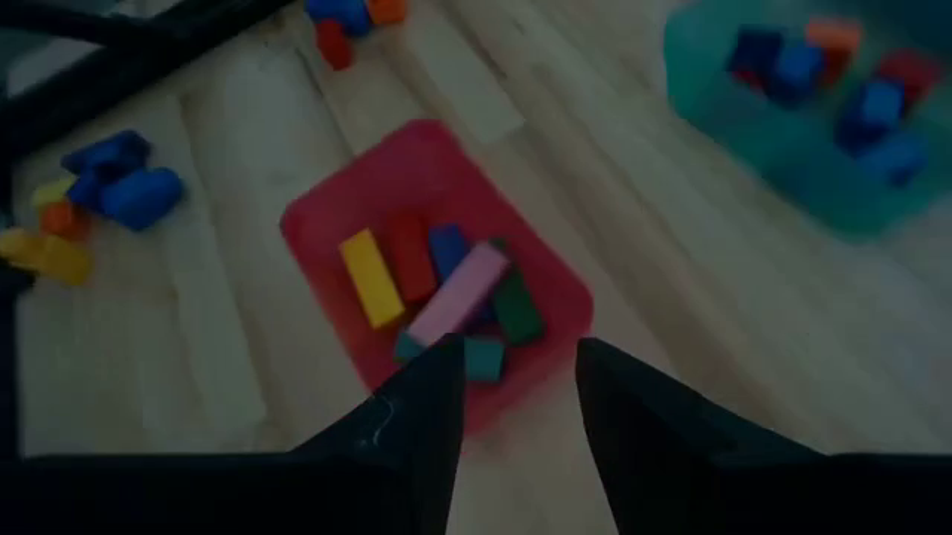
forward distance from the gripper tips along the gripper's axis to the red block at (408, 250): 23.1 cm.
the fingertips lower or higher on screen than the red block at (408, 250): Lower.
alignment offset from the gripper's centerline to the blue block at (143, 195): Left 30.1 cm, down 2.9 cm.
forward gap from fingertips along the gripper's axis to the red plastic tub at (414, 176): 25.6 cm.
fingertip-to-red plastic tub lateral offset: Left 5.9 cm.
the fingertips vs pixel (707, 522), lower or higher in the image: Higher.
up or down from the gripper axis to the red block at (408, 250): Down.
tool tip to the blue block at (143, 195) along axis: 31.1 cm.
